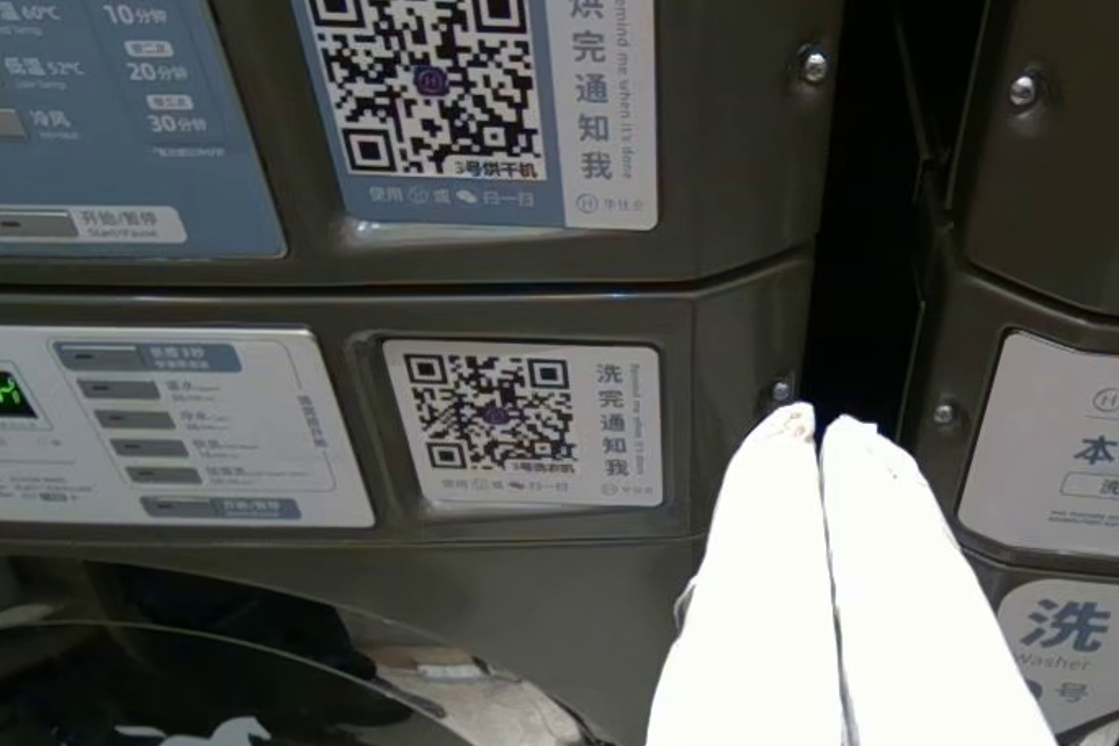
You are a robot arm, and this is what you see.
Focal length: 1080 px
### Would the QR sticker go between two walls 21 cm apart?
Yes.

### Depth estimate for the QR sticker, please.
41.3 cm.

